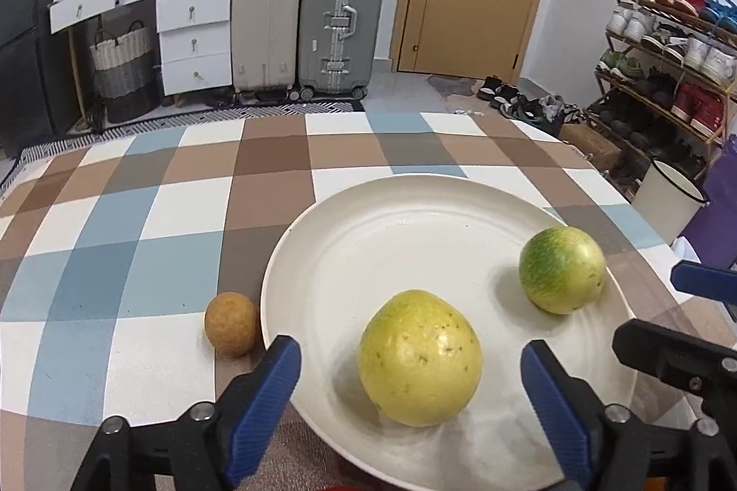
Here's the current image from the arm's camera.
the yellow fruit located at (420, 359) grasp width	5 cm.
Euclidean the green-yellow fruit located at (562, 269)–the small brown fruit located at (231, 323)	16 cm.
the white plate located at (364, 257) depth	20 cm.
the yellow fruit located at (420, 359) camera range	11 cm.
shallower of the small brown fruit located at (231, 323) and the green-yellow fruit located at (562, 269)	The small brown fruit.
